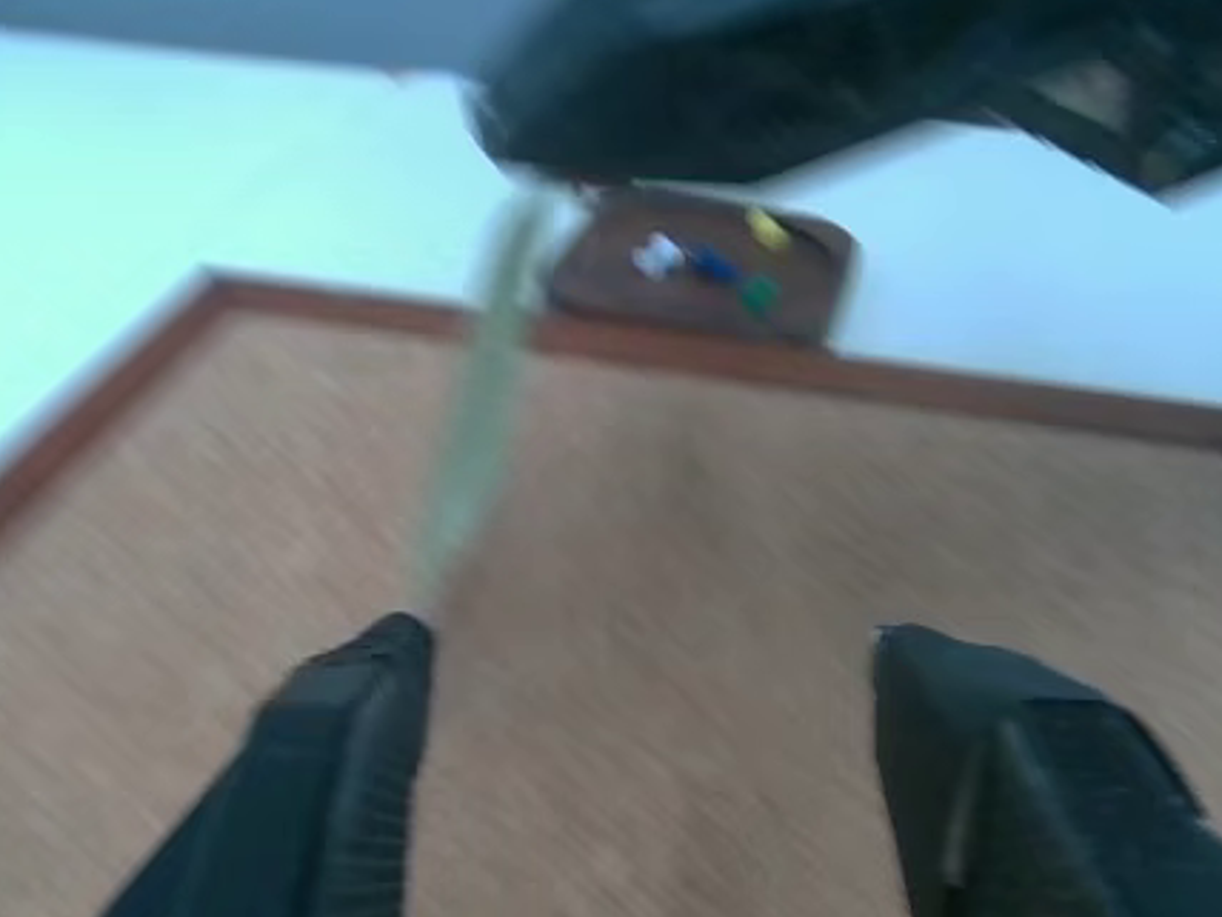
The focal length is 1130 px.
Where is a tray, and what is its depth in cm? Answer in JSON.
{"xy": [583, 272], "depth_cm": 33.8}
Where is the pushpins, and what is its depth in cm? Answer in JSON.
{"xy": [712, 264], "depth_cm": 34.2}
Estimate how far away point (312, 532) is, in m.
0.24
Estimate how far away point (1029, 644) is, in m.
0.22
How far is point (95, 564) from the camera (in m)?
0.23
